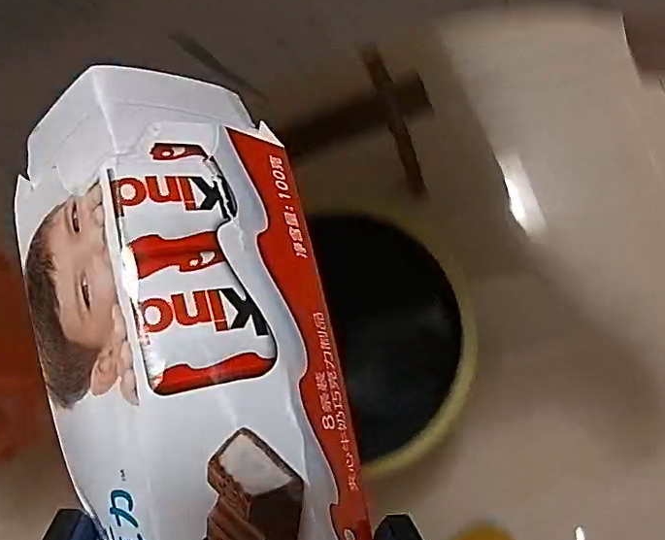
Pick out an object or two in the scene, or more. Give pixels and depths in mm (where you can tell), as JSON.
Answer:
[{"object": "white-and-red Kinder chocolate box", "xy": [208, 455], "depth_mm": 89}, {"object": "dark yellow-rimmed bin", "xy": [402, 338]}]

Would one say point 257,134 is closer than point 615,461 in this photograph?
Yes

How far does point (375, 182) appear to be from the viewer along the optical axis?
801mm

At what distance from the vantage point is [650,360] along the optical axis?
27.29 inches

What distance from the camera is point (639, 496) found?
0.672 m

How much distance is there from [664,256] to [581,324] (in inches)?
6.05

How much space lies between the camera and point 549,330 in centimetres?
72.8

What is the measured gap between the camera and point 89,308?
101mm

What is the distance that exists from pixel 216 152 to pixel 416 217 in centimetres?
68.3

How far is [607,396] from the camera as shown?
701mm

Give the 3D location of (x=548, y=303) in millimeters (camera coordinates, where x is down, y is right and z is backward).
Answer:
(34, 279, -733)

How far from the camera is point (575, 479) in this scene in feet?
2.280

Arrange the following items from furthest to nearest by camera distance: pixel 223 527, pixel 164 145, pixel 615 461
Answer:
1. pixel 615 461
2. pixel 164 145
3. pixel 223 527

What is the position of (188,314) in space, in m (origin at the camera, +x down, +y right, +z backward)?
(0.007, -0.024, -0.098)

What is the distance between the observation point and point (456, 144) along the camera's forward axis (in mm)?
782

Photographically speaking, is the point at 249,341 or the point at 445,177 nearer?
the point at 249,341

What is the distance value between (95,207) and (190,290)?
2.5cm

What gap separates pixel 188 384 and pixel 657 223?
0.777 m
